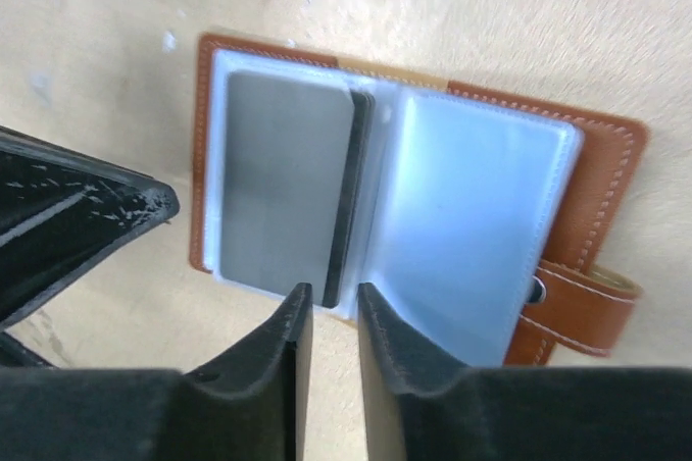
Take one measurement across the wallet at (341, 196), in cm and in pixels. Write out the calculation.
True span ≈ 16.0 cm
Opposite edges: (193, 164), (596, 252)
Span in the image = √((596 − 193)² + (252 − 164)²) = 412 px
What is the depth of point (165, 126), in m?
0.197
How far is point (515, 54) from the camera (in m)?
0.139
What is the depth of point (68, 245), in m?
0.152
